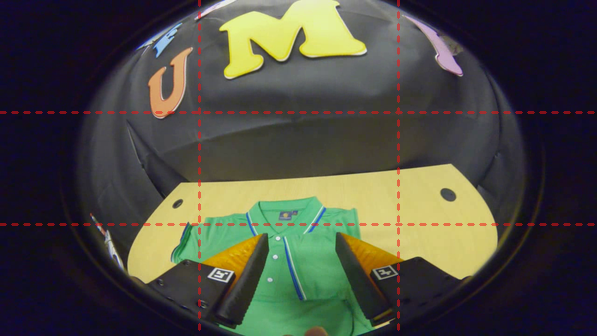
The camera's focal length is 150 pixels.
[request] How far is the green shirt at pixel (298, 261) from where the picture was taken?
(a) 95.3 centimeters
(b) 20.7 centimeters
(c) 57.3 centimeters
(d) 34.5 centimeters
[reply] (b)
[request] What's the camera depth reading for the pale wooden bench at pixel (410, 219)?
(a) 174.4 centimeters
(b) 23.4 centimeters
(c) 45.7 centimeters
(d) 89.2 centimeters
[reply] (b)
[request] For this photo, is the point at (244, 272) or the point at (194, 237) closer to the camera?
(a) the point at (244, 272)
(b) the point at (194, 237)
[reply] (a)
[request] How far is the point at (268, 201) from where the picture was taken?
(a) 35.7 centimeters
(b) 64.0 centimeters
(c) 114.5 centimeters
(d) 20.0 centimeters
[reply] (a)
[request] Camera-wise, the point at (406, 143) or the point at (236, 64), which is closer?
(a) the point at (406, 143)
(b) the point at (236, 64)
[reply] (b)
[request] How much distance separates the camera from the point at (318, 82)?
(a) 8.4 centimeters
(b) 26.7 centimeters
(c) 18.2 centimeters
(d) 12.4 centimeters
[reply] (b)
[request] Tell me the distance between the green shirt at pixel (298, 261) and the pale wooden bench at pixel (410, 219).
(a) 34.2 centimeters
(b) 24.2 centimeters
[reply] (b)
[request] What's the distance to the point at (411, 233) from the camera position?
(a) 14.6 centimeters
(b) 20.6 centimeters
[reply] (b)
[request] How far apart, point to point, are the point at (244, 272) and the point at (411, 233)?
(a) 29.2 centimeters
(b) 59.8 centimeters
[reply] (a)
